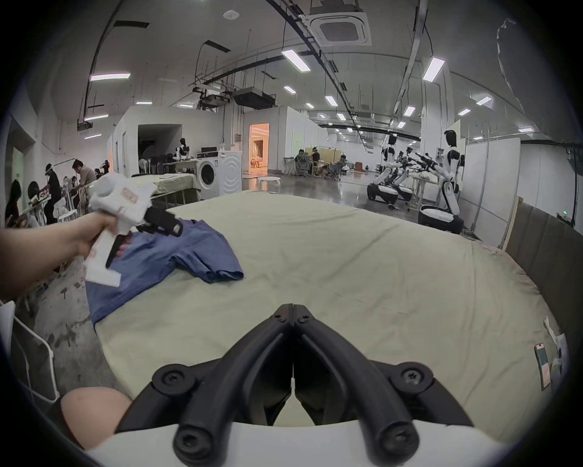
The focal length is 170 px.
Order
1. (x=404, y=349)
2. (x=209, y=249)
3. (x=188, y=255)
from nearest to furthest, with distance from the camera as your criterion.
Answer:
(x=404, y=349)
(x=188, y=255)
(x=209, y=249)

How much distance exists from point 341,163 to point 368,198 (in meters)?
3.130

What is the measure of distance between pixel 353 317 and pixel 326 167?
738.2 centimetres

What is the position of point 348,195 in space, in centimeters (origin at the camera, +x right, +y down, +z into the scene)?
(145.0, -96.3, 416.9)

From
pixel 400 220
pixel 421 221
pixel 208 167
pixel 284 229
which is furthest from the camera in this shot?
pixel 208 167

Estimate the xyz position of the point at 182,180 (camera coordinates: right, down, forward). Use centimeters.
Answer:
(-114.6, -55.5, 153.4)

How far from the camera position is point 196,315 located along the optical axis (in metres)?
0.237

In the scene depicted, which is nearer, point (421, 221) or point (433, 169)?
point (433, 169)

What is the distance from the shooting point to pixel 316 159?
7.006 metres

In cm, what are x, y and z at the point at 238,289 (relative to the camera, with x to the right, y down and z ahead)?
(-10.0, 10.6, 31.0)

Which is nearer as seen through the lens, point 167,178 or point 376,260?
point 376,260

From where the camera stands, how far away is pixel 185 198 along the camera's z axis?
179.9cm

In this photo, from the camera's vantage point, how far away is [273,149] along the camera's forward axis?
7108 mm

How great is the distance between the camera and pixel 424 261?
43.5 centimetres

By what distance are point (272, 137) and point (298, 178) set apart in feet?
7.631

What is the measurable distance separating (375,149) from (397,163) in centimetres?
465.2

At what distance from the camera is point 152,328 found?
0.190 metres

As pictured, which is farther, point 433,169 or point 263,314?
point 433,169

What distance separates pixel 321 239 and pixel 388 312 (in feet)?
1.037

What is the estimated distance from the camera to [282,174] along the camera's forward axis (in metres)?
7.097

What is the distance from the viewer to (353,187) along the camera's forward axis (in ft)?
17.961

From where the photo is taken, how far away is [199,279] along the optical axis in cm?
32.2

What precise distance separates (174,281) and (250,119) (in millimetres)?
8709
